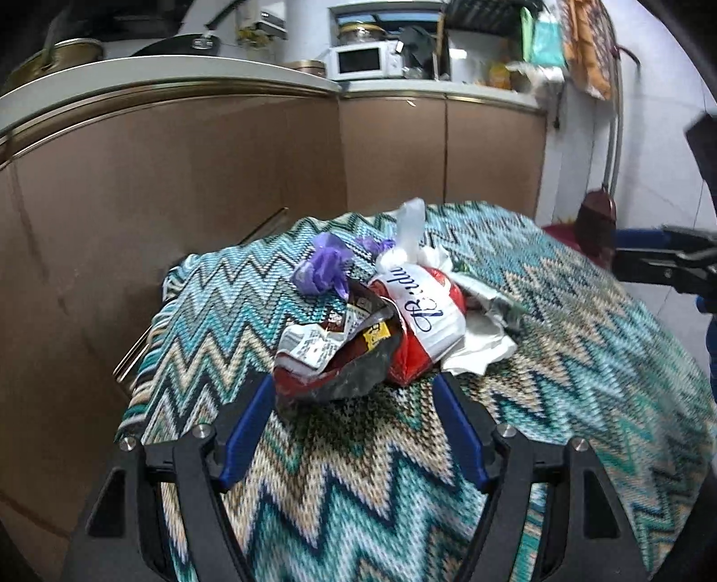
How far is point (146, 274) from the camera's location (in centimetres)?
29.6

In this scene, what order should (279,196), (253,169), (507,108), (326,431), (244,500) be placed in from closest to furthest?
(244,500) < (326,431) < (253,169) < (279,196) < (507,108)

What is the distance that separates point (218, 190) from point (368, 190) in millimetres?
869

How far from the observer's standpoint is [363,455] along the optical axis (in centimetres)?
14.6

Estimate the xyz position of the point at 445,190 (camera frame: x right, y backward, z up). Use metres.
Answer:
(0.382, -1.114, 0.442)

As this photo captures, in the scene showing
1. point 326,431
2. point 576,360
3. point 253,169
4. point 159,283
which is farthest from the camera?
point 253,169

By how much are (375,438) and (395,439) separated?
1.3 cm

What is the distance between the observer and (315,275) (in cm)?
25.1

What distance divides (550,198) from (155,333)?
51.32 inches

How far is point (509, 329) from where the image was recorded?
22.5cm

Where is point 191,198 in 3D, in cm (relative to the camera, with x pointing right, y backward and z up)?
(-26.3, -36.2, 15.0)

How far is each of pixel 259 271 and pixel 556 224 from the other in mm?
962

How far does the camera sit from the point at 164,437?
0.139m

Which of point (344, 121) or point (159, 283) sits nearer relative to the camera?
point (159, 283)

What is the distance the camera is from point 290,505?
0.117 m

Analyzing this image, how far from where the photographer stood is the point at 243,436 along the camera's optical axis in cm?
7.1

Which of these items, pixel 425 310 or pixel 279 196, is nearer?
pixel 425 310

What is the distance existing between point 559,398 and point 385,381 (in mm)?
140

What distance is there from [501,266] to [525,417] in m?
0.206

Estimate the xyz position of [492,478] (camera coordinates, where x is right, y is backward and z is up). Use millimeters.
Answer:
(37, -56, -50)

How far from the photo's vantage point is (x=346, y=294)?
270 millimetres

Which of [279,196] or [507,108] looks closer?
[279,196]

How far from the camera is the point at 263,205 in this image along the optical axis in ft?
1.899
